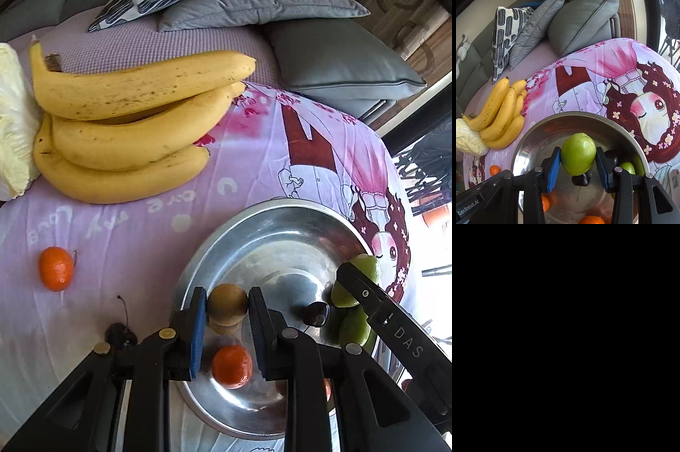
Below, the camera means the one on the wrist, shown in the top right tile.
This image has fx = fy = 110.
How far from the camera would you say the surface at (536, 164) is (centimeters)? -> 18.4 cm
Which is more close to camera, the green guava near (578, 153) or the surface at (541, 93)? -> The green guava near (578, 153)
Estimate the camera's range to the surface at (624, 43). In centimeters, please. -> 24.0 cm
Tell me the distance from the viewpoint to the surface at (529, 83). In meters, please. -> 0.327 m
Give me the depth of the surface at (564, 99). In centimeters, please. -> 22.8 cm
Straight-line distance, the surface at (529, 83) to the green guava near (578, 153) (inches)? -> 11.9 in
